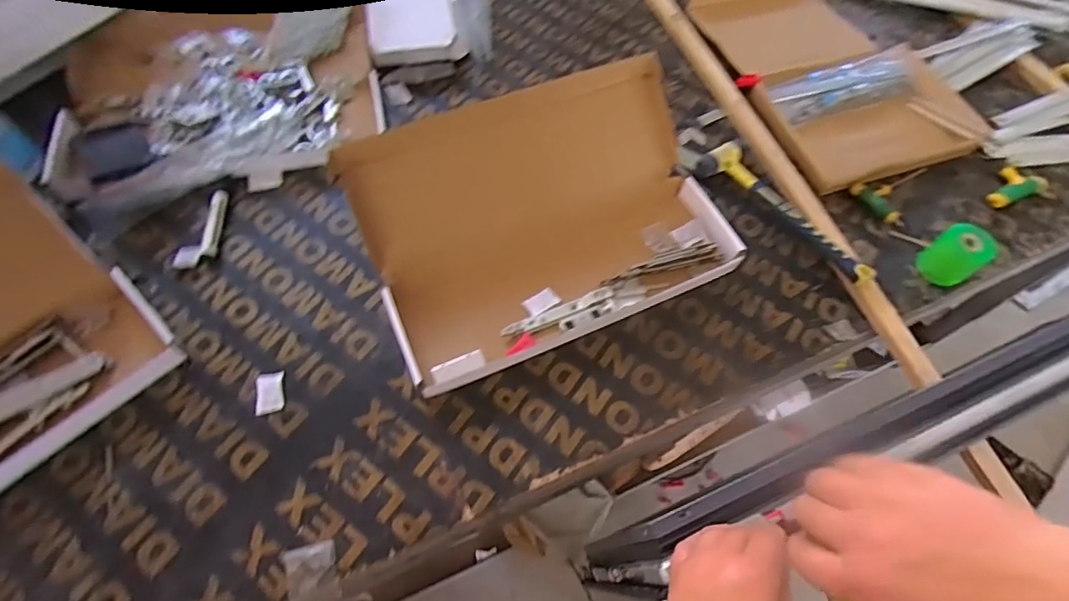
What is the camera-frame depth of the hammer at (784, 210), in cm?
69.7
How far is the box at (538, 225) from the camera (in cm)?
62.4
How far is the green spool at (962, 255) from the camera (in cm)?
65.9
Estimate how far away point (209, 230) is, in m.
0.658
